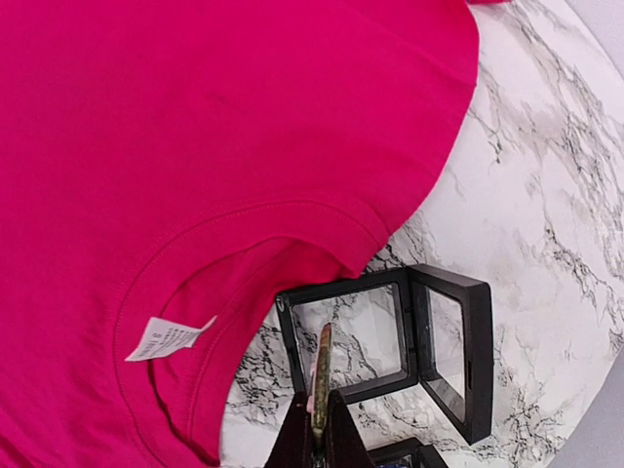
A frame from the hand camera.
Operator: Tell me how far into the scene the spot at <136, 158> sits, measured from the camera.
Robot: Roughly 6.0 in
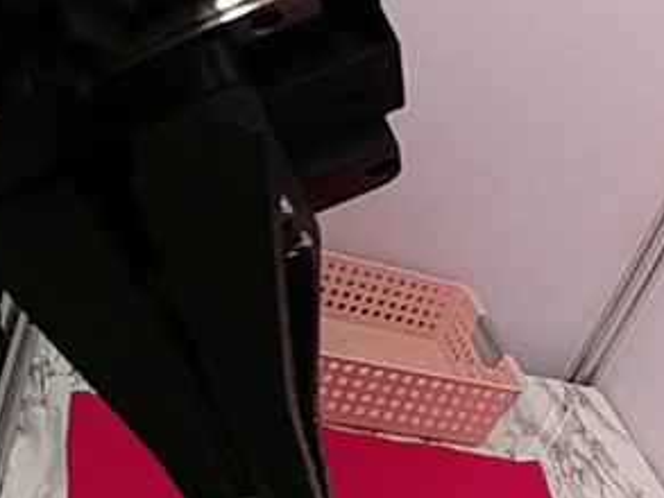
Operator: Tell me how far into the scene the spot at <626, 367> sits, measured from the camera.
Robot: Roughly 37.5 in
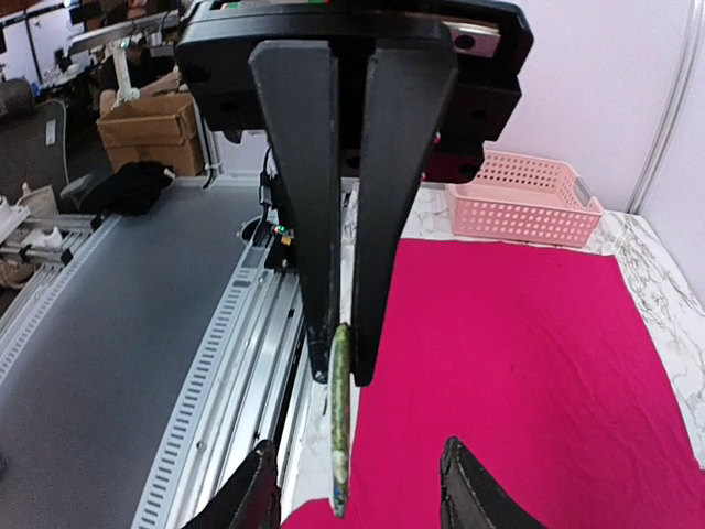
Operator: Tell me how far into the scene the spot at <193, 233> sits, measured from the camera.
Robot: Roughly 26.3 in
